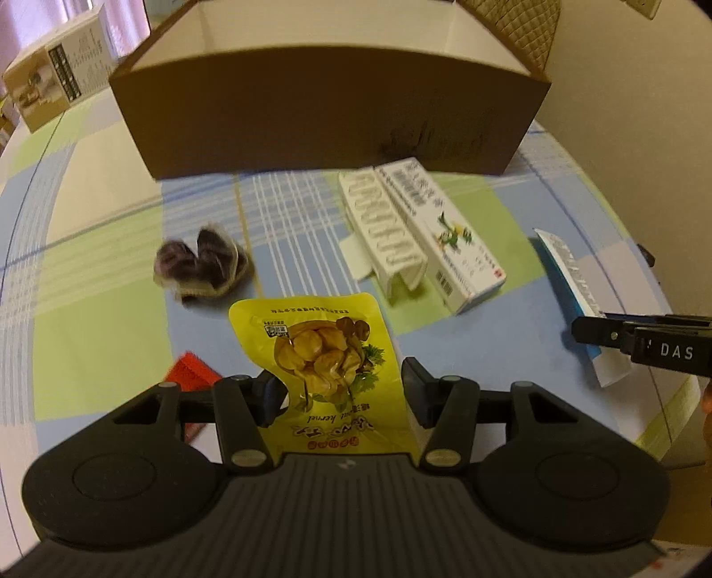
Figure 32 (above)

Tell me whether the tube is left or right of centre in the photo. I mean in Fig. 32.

Right.

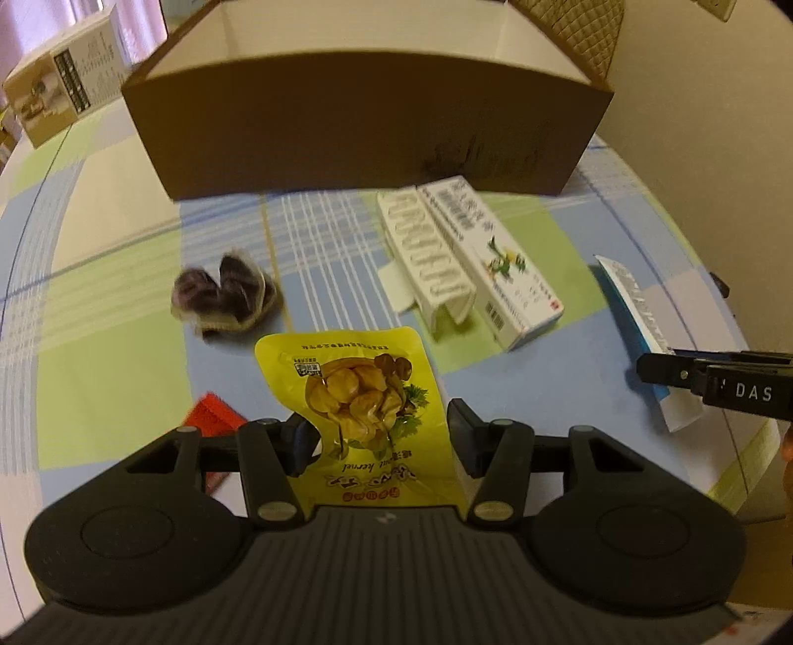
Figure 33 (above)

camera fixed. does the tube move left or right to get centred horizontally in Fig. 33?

Left.

